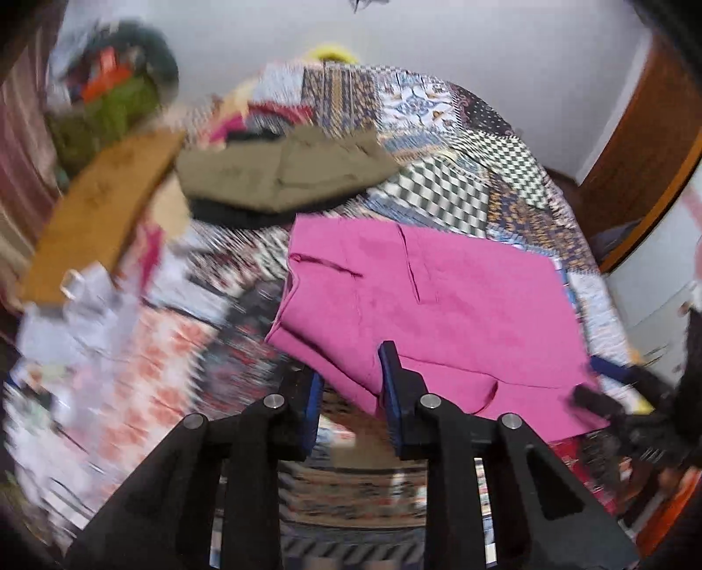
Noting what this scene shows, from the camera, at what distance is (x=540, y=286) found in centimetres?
23.6

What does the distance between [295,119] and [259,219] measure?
1.019 ft

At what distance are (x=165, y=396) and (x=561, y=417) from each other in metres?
0.349

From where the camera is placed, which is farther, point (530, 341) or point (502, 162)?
point (502, 162)

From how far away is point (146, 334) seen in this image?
237mm

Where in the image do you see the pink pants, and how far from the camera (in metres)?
(439, 316), 0.166 metres

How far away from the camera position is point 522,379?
0.524ft

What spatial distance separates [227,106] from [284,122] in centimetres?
21.0

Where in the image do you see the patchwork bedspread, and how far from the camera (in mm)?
(439, 184), 323 mm

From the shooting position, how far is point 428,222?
319 mm

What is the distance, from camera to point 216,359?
21.4 cm

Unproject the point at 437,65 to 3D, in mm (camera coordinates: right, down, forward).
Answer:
(462, -1175, 1052)

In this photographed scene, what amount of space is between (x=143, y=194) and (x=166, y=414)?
0.420 metres

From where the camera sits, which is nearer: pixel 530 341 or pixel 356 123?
pixel 530 341

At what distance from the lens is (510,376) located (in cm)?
15.7

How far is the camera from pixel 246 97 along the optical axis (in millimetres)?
502

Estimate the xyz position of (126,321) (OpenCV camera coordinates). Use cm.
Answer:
(-29.3, 5.0, 25.6)

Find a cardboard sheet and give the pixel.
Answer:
(97,211)

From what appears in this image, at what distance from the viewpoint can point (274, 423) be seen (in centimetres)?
7.3

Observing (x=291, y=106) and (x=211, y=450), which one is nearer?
(x=211, y=450)
